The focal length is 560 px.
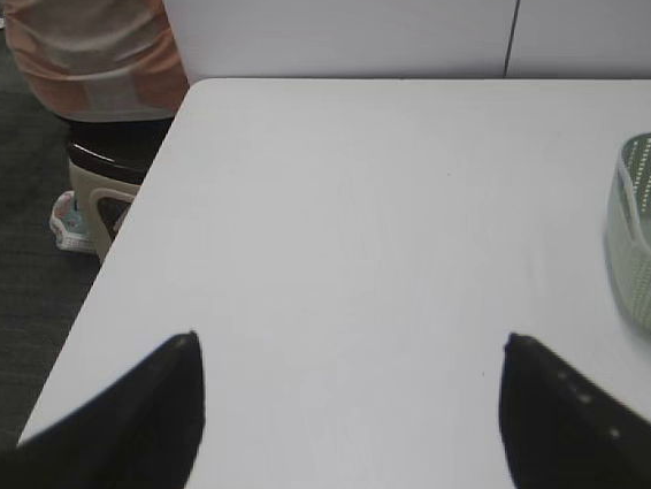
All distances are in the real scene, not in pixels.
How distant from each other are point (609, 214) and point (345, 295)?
226 mm

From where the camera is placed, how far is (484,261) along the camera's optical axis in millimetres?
491

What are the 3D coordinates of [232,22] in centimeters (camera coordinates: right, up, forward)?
(-10.2, 24.5, 62.1)

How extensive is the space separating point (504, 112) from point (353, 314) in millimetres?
304

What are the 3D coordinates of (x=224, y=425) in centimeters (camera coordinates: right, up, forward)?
(-7.1, -12.8, 41.1)

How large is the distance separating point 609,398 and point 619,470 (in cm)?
2.0

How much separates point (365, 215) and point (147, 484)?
0.445 meters

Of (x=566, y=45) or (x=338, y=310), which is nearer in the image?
(x=338, y=310)

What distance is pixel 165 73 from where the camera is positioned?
76.3 cm

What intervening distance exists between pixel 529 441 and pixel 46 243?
52.70 inches

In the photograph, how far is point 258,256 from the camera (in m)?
0.504

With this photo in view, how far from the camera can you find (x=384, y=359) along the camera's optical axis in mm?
437

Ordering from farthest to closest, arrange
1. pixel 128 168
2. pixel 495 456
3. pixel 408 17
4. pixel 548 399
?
pixel 128 168 → pixel 408 17 → pixel 495 456 → pixel 548 399

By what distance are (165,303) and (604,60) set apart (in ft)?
1.733

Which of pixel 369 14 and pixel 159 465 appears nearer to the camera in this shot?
pixel 159 465

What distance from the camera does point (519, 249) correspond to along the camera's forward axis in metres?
0.499

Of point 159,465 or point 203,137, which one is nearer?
point 159,465

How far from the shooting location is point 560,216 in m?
0.520

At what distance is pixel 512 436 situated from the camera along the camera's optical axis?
0.110m

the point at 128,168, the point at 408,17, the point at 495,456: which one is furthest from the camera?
the point at 128,168

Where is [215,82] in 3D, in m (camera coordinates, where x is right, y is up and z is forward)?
(-0.130, 0.192, 0.666)

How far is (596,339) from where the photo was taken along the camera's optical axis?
1.440 ft

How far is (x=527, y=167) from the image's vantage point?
0.560 m
